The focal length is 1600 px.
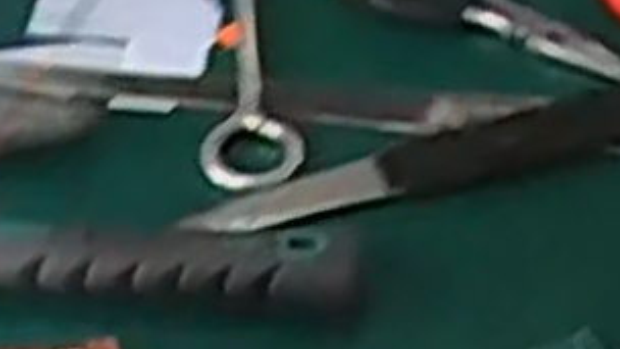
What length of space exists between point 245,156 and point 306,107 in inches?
1.24

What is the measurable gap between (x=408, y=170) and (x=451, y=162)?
0.59 inches

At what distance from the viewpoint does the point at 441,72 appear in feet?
1.89

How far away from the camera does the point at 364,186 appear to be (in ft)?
1.77

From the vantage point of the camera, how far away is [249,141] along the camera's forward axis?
0.55 m

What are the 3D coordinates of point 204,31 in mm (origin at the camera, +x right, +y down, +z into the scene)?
(-39, -53, 596)

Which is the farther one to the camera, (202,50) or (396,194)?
(202,50)

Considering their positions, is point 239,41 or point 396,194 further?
point 239,41

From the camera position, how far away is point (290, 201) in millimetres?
535

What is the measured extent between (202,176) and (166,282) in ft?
0.19

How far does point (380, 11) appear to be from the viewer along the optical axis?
597 mm

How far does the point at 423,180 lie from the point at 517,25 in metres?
0.09

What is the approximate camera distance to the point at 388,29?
1.931ft

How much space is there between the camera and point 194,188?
0.54 meters

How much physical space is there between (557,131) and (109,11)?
6.94 inches

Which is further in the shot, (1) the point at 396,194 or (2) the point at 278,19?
(2) the point at 278,19

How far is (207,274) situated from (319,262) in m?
0.03

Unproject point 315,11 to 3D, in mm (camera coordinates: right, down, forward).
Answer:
(2, -61, 593)

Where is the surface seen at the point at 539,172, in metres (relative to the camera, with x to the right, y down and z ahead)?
(0.079, -0.001, 0.547)

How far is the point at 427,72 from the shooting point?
576 millimetres

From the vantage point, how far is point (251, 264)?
1.596ft
